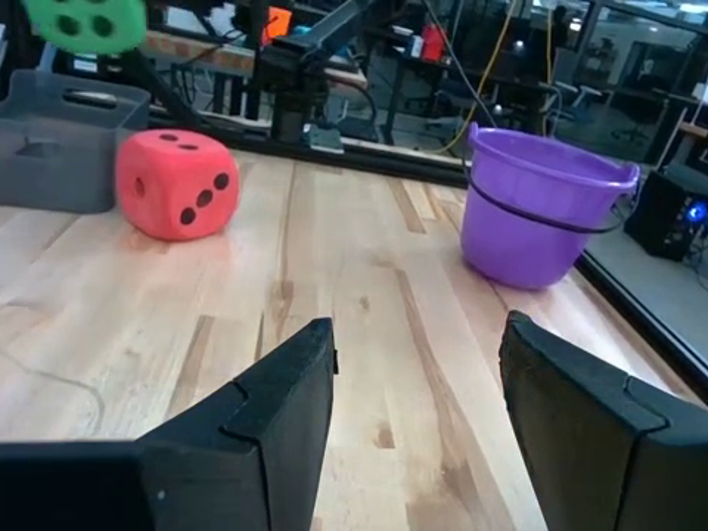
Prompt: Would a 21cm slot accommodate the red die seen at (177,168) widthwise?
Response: yes

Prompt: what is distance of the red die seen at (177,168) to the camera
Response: It's 40.1cm away.

